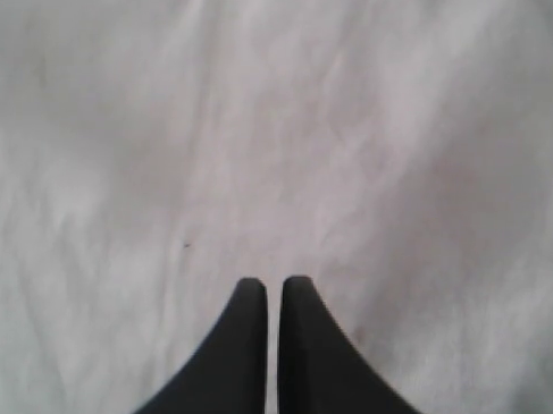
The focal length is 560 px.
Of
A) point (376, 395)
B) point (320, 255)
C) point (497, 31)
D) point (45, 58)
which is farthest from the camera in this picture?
point (45, 58)

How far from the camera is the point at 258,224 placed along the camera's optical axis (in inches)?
6.10

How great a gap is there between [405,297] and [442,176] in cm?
3.1

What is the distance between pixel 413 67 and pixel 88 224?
0.117 m

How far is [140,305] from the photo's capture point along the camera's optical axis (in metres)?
0.181

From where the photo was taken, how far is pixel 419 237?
133 millimetres

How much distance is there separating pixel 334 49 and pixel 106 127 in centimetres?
8.0

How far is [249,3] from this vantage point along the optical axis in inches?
5.68

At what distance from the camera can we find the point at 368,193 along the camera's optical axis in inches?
5.42

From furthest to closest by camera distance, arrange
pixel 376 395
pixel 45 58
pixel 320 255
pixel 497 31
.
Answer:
pixel 45 58 → pixel 320 255 → pixel 497 31 → pixel 376 395

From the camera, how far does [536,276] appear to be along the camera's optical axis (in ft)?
0.399

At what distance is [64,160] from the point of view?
18.7 centimetres

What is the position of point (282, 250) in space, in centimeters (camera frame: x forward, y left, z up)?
(15.3, -0.2, -1.2)

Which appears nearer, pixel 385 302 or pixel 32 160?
pixel 385 302

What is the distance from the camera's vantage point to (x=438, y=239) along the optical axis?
131 mm

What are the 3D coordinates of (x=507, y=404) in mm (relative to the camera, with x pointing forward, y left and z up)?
(129, -51, -44)

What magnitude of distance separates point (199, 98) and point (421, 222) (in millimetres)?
71

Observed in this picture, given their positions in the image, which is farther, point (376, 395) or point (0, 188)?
point (0, 188)

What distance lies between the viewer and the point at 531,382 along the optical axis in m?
0.126

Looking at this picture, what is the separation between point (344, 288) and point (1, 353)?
0.147m

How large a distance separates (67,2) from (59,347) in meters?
0.118

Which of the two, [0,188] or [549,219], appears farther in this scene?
[0,188]

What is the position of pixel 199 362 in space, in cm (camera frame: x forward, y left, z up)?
(8.4, 1.1, -2.3)
